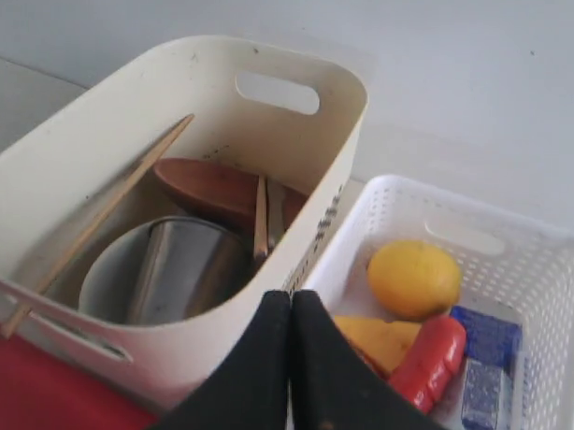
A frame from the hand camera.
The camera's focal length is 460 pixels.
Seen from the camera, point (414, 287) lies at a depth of 31 cm.
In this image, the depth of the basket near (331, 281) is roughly 32 cm.
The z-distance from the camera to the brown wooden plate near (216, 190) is 34 cm.
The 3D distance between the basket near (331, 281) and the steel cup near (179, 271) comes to 10 cm.
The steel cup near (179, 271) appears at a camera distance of 29 cm.
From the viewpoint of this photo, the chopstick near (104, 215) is 32 cm away.
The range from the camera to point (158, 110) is 37 cm.
